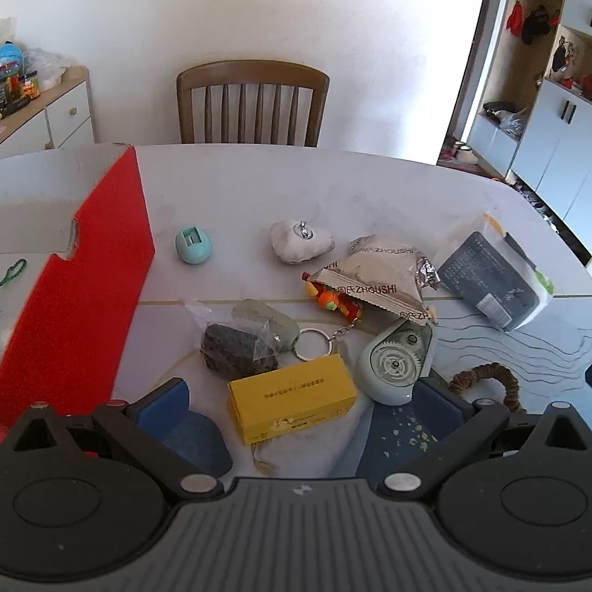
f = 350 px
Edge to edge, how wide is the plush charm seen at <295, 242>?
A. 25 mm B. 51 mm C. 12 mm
B
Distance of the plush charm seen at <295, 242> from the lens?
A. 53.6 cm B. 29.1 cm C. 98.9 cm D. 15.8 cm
B
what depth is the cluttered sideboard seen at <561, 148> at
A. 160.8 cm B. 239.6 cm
A
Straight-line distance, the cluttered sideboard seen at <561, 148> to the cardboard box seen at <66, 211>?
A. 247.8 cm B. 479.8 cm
A
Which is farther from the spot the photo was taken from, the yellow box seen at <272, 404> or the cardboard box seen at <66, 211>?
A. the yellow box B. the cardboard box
B
